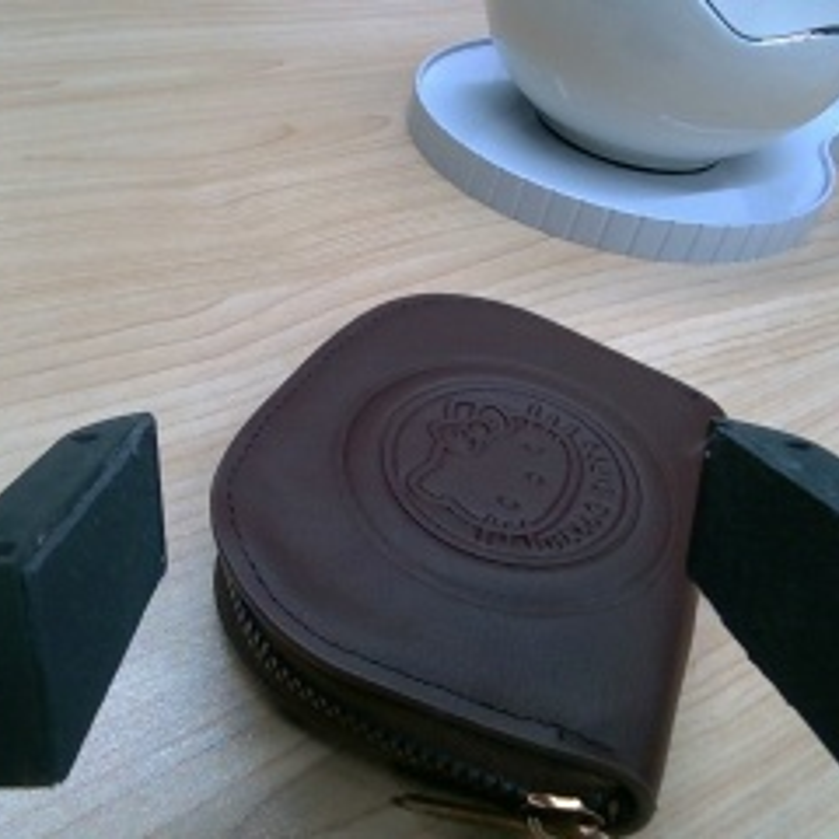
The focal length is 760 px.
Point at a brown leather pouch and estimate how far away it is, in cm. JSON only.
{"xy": [459, 477], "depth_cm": 14.1}
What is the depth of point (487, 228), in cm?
25.8
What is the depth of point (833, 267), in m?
0.27
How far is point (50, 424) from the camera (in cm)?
17.3
